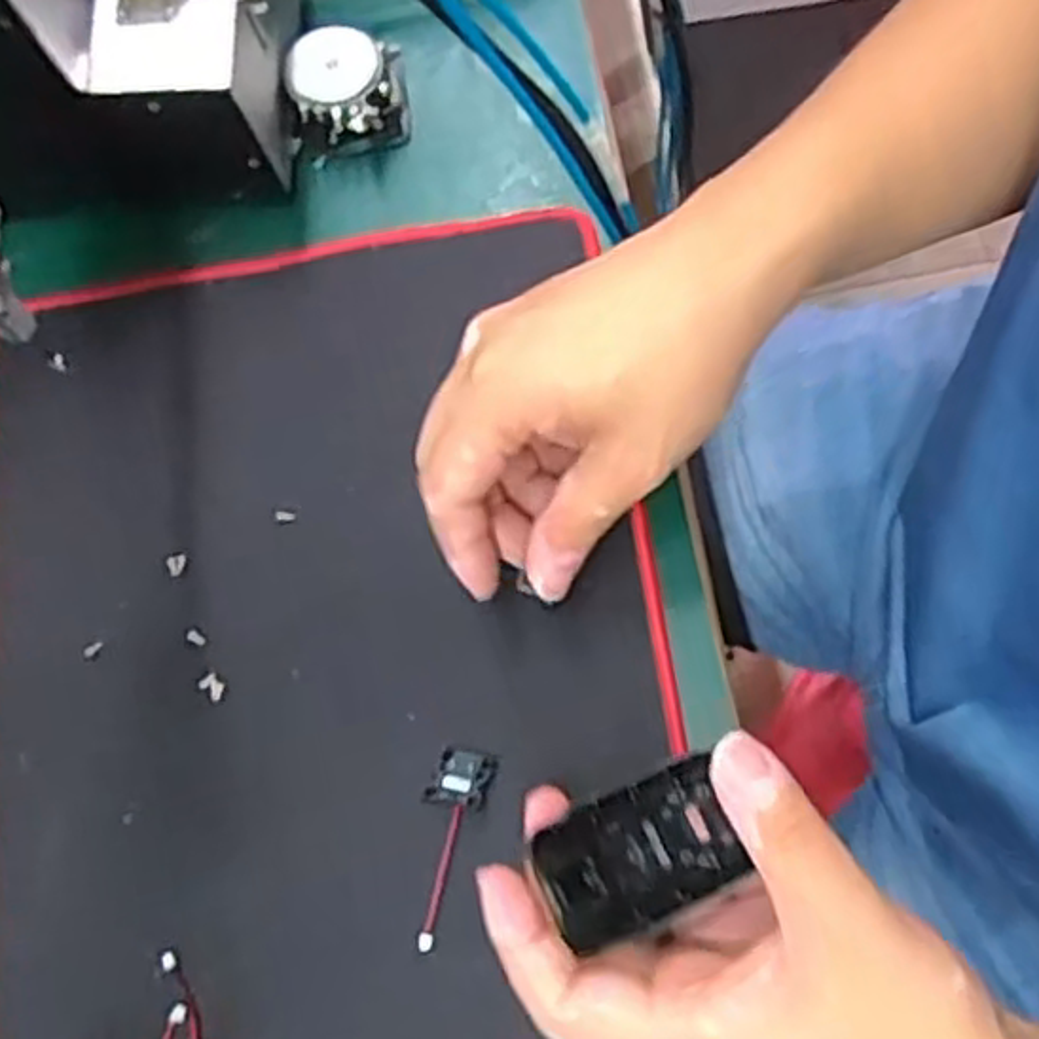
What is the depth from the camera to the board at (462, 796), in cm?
41.8
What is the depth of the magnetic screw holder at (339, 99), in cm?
51.4
